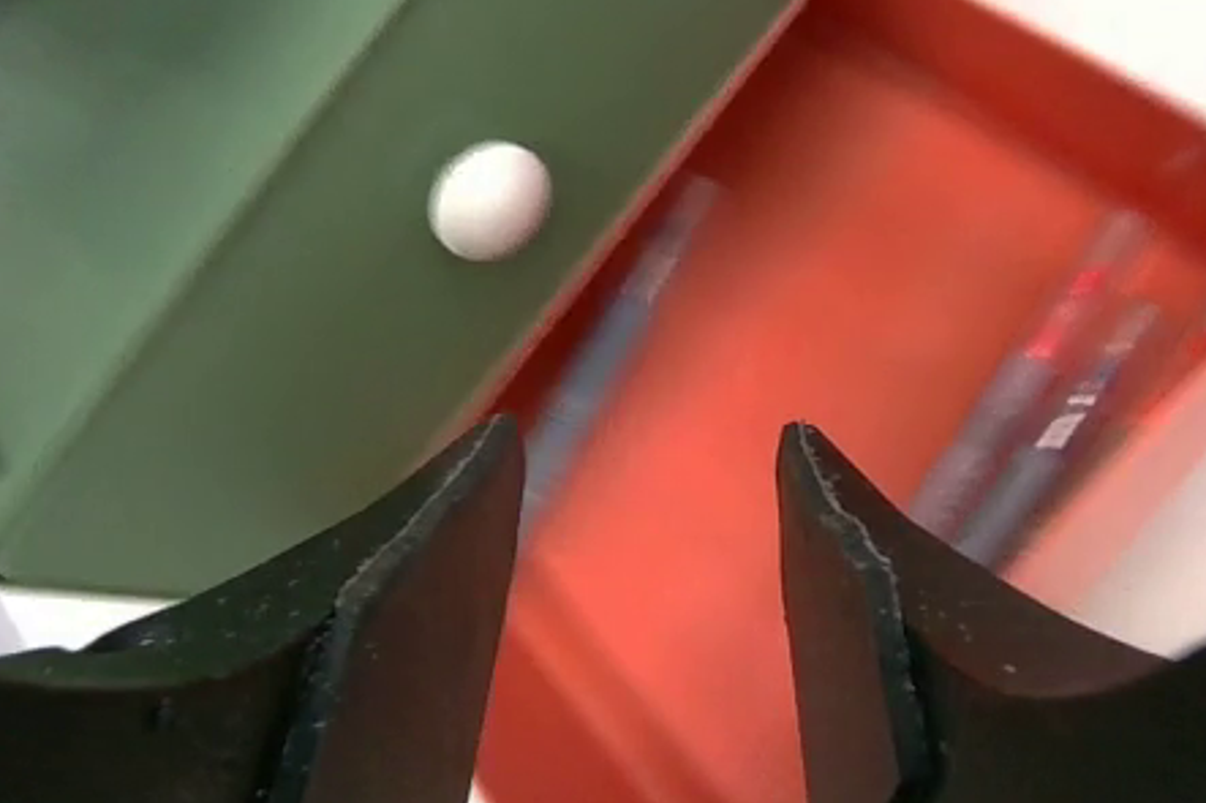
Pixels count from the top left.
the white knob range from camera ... 7 in
